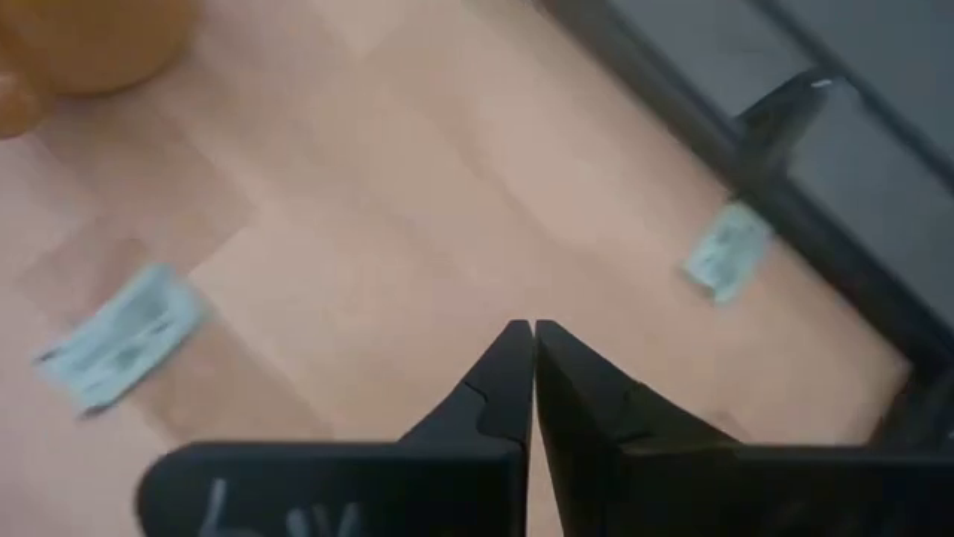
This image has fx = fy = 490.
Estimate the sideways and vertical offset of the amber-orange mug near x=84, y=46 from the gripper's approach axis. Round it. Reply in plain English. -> In the gripper's own frame, pointing the fingers straight at the amber-orange mug near x=84, y=46 calls for a shift of 7 inches to the left and 3 inches up.
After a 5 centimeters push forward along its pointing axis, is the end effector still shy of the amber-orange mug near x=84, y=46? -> yes
